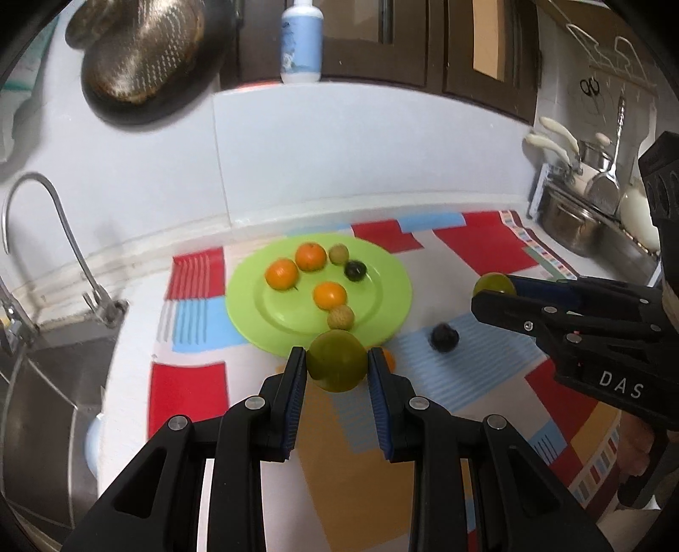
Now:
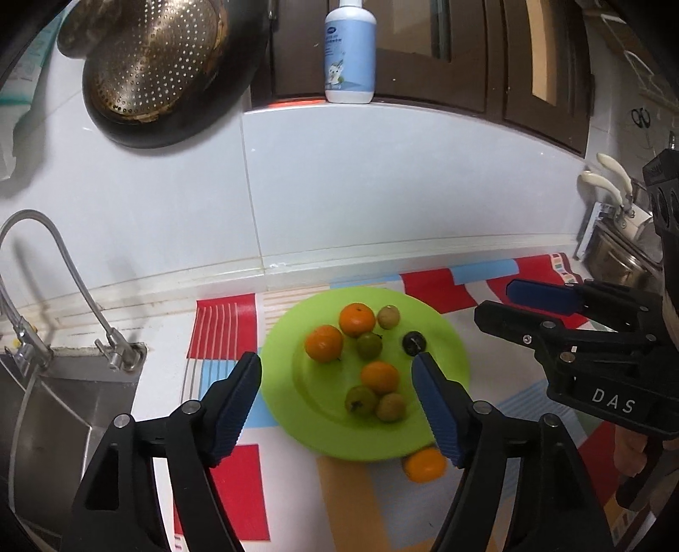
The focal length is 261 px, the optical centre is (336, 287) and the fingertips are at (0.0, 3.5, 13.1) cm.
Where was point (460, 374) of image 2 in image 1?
[404, 298]
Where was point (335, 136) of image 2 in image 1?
[289, 110]
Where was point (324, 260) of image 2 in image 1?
[282, 214]
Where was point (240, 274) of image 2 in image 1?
[210, 230]
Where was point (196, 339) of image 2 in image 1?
[172, 287]
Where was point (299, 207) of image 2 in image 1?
[259, 170]
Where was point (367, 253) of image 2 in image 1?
[319, 207]
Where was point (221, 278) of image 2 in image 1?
[194, 235]
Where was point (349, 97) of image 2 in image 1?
[300, 78]
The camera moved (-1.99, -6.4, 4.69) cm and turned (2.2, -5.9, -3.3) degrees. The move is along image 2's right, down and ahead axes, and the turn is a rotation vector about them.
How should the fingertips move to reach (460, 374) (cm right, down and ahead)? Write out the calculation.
Same point in image 1: (404, 298)
Lens distortion: too large to triangulate
Depth ≈ 23.2 cm
Right of the camera ≈ 12.5 cm
Down from the camera ≈ 8.7 cm
Offset = (right, down, depth) - fingertips = (12.5, 8.7, 23.2) - (0.0, 3.5, 13.1) = (12.5, 5.2, 10.1) cm
Between the fingers? no
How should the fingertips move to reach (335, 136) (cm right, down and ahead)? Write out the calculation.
Same point in image 1: (289, 110)
Lens distortion: too large to triangulate
Depth ≈ 25.2 cm
Right of the camera ≈ -0.1 cm
Down from the camera ≈ -16.5 cm
Offset = (right, down, depth) - fingertips = (-0.1, -16.5, 25.2) - (0.0, 3.5, 13.1) = (-0.1, -20.0, 12.1) cm
Between the fingers? no
